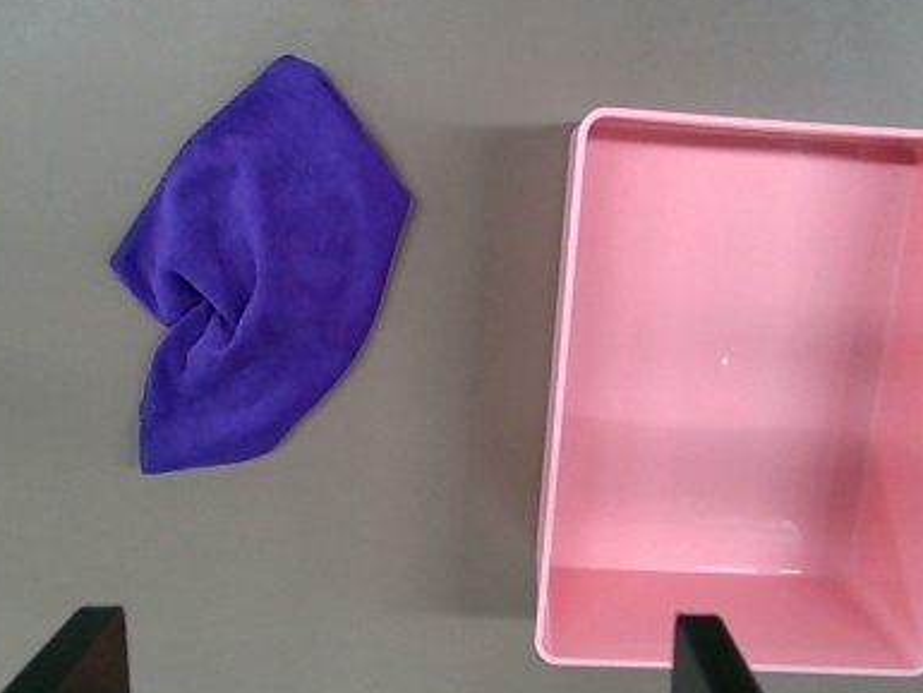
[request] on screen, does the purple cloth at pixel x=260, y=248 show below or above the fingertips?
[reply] In the picture, the purple cloth at pixel x=260, y=248 is above the fingertips.
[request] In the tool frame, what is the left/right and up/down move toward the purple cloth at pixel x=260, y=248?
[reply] It's 4.5 inches to the left and 1.6 inches up.
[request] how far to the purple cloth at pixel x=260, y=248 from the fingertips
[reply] I estimate 16.8 inches.
